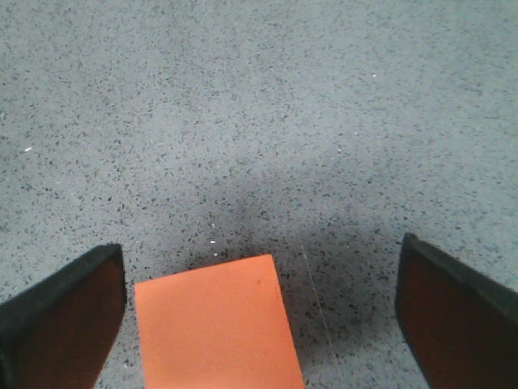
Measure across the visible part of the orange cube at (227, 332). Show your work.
True size ≈ 6.0 cm
Edges: (141, 350), (288, 320)
Size in the image = √((288 − 141)² + (350 − 320)²) = 150 px
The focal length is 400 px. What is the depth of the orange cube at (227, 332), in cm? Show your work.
Distance = focal length × true size ÷ size in the image = 400 × 6.0 ÷ 150 = 16.0 cm
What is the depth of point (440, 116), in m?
0.286
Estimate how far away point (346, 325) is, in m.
0.226
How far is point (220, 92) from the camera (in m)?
0.283
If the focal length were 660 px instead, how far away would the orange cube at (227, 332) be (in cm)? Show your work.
Distance = focal length × true size ÷ size in the image = 660 × 6.0 ÷ 150 = 26.4 cm
